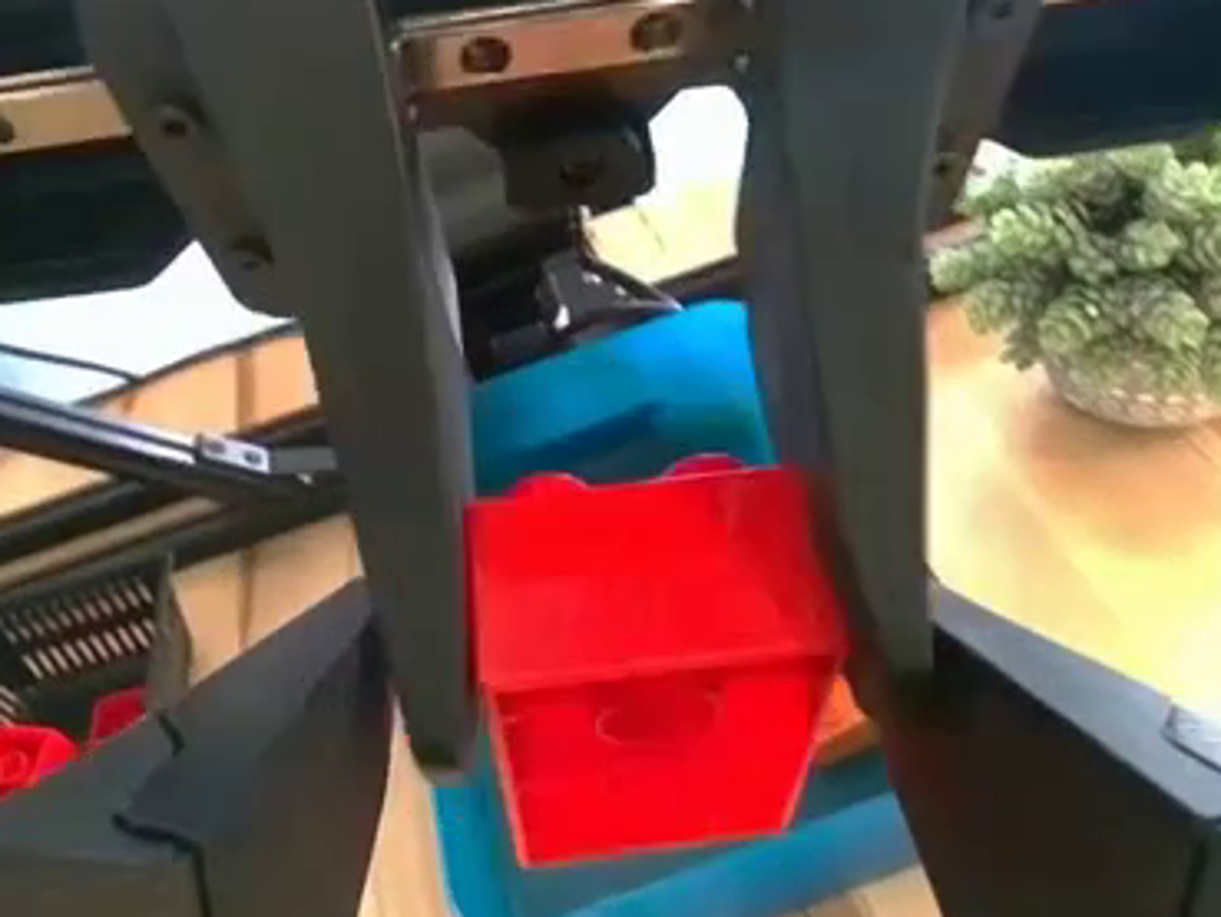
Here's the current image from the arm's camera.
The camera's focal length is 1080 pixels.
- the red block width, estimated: 0.034 m
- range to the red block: 0.098 m
